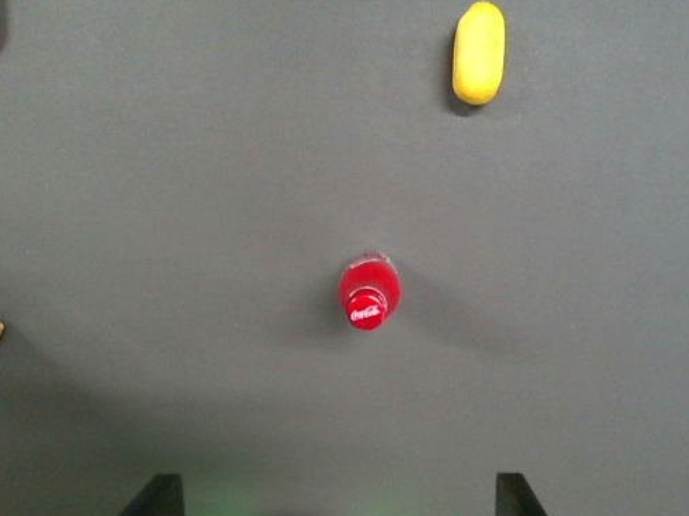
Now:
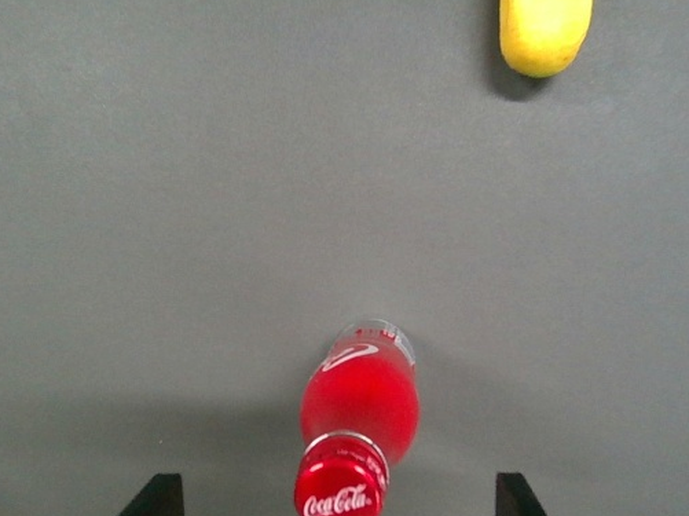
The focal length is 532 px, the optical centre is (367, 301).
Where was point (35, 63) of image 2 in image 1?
[159, 82]
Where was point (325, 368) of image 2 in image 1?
[350, 267]
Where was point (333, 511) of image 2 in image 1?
[362, 315]
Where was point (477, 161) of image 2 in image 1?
[438, 153]
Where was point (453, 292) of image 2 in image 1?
[420, 234]
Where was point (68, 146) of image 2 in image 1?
[179, 135]
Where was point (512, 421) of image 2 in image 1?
[455, 315]
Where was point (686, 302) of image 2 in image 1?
[562, 243]
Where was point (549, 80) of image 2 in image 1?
[481, 106]
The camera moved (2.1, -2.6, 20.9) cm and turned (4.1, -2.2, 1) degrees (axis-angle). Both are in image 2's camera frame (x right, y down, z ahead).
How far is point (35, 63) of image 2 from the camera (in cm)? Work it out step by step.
Same point in image 1: (159, 82)
Lens distortion: small
Without the rotation = (159, 82) rotated by (-4.1, 2.2, -1) degrees = (184, 131)
Parallax in x = 184 − 35 = 149 px
Pixels from centre = 184 − 367 = -183 px
Depth = (focal length × move right − pixels from centre × move ahead) ÷ parallax = (532 × 2.1 − (-183) × 20.9) ÷ 149 = (1117.2 − (-3824.7)) ÷ 149 = 4941.9 ÷ 149 = 33.2 cm
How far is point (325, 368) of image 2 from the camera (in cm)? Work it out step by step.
Same point in image 1: (350, 267)
Lens distortion: small
Without the rotation = (350, 267) rotated by (-4.1, 2.2, -1) degrees = (370, 305)
Parallax in y = 305 − 368 = -63 px
Pixels from centre = 305 − 301 = 4 px
Depth = (focal length × move down − pixels from centre × move ahead) ÷ parallax = (532 × (-2.6) − 4 × 20.9) ÷ (-63) = (-1383.2 − 83.6) ÷ (-63) = -1466.8 ÷ (-63) = 23.3 cm
